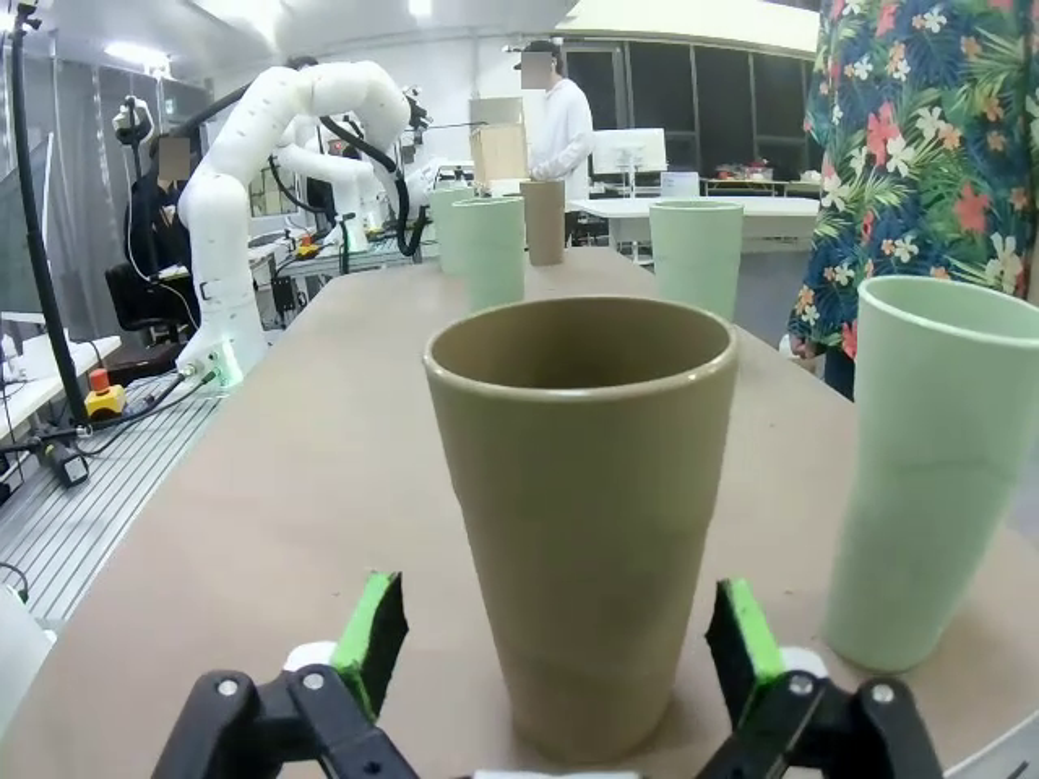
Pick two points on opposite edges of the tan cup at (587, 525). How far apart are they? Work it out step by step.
Actual size ≈ 7.1 cm
Edge pixels: (473, 552), (715, 496)
Size in the image = √((715 − 473)² + (552 − 496)²) = 248 px
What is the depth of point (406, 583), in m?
0.307
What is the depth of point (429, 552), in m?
0.331
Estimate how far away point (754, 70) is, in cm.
504.5
